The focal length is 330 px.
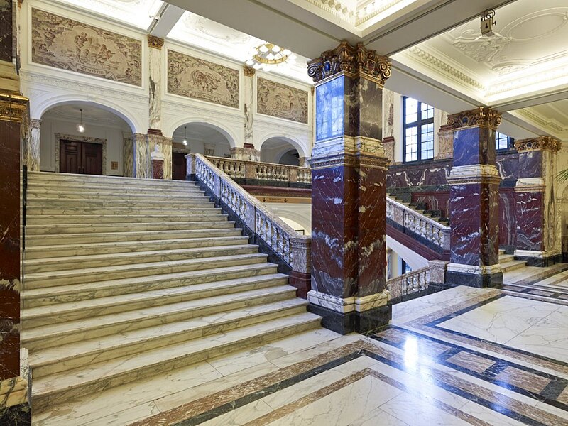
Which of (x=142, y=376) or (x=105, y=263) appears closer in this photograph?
(x=142, y=376)

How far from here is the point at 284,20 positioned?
3691mm

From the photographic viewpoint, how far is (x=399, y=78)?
5.35 metres

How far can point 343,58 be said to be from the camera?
14.2ft

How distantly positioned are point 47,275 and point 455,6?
5734mm

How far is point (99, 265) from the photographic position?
4.88 meters

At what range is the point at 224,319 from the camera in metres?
4.14

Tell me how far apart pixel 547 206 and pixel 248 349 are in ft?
32.9

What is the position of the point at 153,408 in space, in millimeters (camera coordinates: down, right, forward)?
(1629, -1085, 2764)

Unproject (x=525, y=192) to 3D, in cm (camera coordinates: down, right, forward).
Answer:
(-60, 716, 986)

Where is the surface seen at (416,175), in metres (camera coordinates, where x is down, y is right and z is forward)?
(-1.50, 5.21, 13.06)

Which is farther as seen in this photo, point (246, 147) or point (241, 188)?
point (246, 147)

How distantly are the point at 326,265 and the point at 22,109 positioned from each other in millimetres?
3613

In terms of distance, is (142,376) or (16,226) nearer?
(16,226)

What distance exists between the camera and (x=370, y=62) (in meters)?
4.52

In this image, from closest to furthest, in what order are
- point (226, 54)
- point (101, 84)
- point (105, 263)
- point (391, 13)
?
point (391, 13) → point (105, 263) → point (101, 84) → point (226, 54)

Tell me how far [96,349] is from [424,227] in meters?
8.19

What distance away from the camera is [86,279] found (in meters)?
4.46

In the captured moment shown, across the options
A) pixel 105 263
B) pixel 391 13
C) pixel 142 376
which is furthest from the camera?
pixel 105 263

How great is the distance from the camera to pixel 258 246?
21.0 feet

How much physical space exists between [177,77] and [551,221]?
13851 mm

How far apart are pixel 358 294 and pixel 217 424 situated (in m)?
2.47

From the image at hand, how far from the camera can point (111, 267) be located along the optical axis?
4832 millimetres
